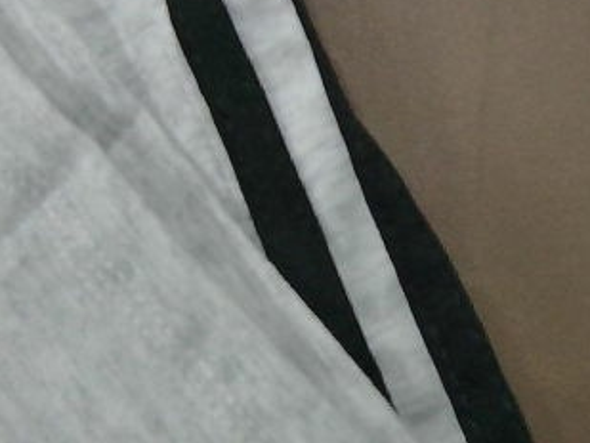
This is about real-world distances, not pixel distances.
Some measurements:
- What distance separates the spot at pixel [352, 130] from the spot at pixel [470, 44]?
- approx 1.0 inches
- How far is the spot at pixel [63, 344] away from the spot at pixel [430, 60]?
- 3.4 inches or so.
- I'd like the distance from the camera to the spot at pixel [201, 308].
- 6.5 inches from the camera.
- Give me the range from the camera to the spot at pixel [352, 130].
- 6.4 inches, roughly.
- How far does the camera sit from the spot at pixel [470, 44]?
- I'd say 6.2 inches.
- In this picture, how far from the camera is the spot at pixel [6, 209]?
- Its depth is about 7.0 inches.
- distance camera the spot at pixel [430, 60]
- Around 6.2 inches.
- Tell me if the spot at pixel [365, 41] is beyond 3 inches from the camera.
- Yes.
